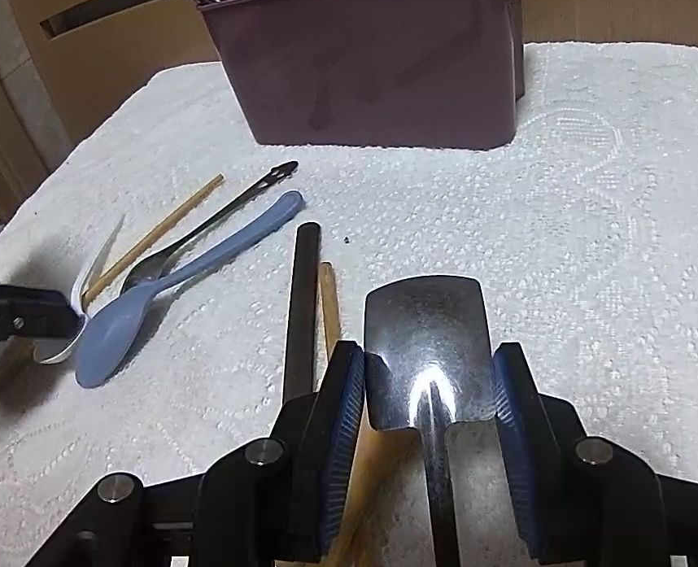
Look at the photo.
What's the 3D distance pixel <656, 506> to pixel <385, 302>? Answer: About 0.088 m.
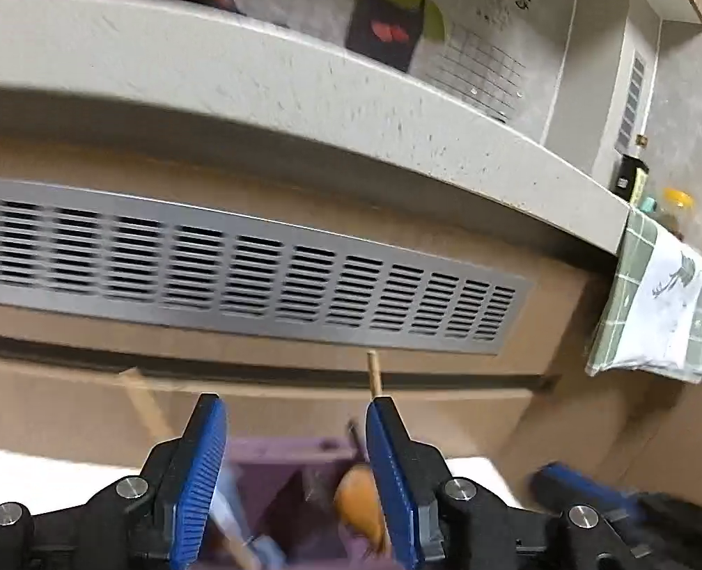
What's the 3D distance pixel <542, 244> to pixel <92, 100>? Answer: About 0.375 m.
